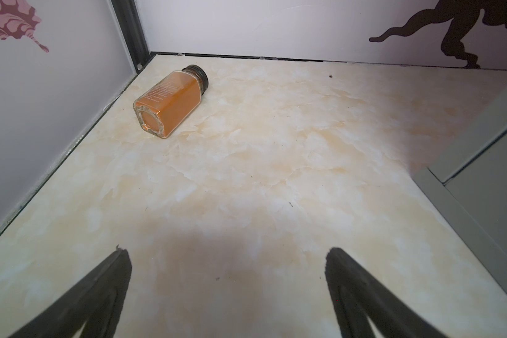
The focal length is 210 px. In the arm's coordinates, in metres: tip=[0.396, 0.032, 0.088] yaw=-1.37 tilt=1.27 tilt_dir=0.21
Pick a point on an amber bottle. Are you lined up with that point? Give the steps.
Amber bottle: pixel (167, 103)
Going straight down, the gripper lands at: (229, 304)
Gap right in the image: about -0.068 m
Gap up in the image: about 0.178 m
Image right, in the arm's axes = (cos(yaw), sin(yaw)) = (cos(-1.37), sin(-1.37)) = (0.199, -0.980)
Image up, in the arm's axes = (-sin(yaw), cos(yaw)) = (0.980, 0.199)
Move = gap right * image right + gap up * image up = -0.068 * (0.199, -0.980) + 0.178 * (0.980, 0.199) = (0.161, 0.102) m
Target = tip + move = (0.396, 0.032) + (0.161, 0.102) = (0.557, 0.134) m
Distance to move = sqrt(0.161^2 + 0.102^2) = 0.191 m
Lined up (within 0.02 m)? 0.191 >= 0.02, so no
